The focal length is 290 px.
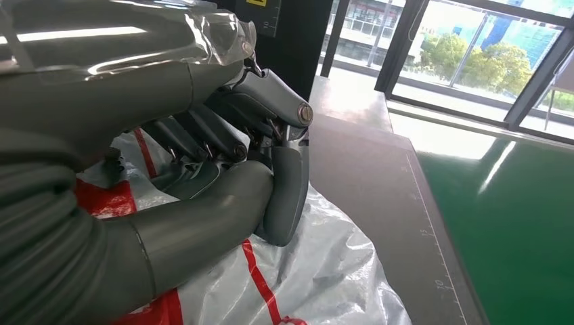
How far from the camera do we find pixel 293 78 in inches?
13.37

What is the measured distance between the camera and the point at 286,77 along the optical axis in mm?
341
